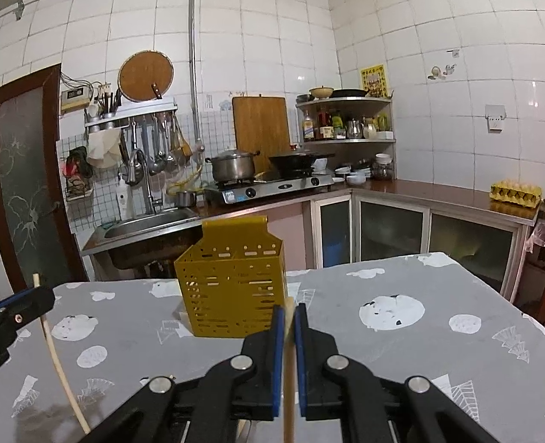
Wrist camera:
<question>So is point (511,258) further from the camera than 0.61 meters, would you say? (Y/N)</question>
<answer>Y</answer>
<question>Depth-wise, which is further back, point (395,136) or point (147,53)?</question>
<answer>point (395,136)</answer>
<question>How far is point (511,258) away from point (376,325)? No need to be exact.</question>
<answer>1.0 meters</answer>
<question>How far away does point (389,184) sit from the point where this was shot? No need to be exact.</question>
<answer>1.6 meters</answer>
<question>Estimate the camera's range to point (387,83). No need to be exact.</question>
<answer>1.7 meters</answer>
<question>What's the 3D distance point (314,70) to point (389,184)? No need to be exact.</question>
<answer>1.2 meters</answer>
